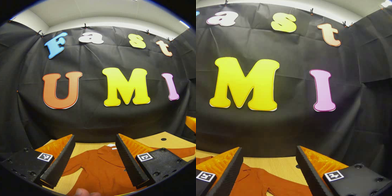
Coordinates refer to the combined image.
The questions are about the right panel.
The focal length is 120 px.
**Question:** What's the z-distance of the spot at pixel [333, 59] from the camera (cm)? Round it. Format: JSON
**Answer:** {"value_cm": 77}

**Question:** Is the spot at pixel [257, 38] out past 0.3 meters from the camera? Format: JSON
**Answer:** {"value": true}

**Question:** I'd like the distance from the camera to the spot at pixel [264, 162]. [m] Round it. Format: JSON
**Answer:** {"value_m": 0.53}

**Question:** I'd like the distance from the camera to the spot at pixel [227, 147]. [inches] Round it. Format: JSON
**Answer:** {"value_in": 20}

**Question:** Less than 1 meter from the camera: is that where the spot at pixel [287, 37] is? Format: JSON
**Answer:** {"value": true}

